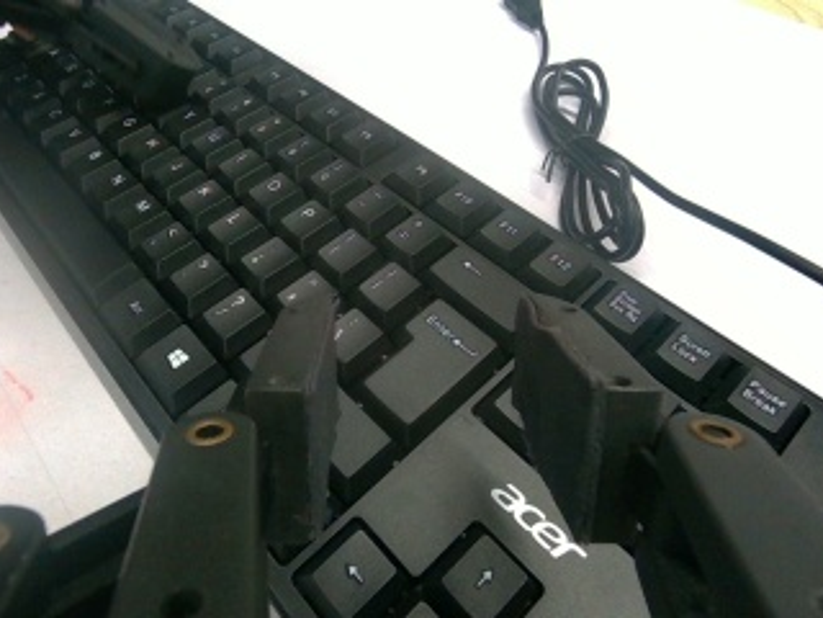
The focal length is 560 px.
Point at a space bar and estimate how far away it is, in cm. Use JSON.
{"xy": [104, 271], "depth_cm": 17.1}
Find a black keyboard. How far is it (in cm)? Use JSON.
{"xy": [212, 199], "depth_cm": 18.5}
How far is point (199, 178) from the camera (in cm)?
19.3
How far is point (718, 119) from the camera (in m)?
0.240
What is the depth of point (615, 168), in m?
0.192
